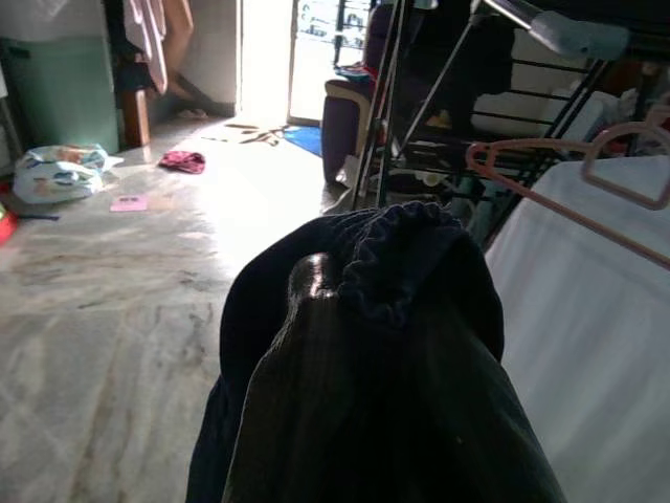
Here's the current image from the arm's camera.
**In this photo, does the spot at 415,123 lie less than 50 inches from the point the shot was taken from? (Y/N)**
Y

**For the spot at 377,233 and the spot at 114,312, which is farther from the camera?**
spot at 114,312

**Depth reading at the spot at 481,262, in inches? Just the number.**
3.2

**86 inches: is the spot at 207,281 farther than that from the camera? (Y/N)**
N

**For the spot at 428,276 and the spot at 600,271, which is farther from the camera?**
spot at 600,271

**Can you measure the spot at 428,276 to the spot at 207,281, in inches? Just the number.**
51.8

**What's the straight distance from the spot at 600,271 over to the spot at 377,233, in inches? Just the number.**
19.8

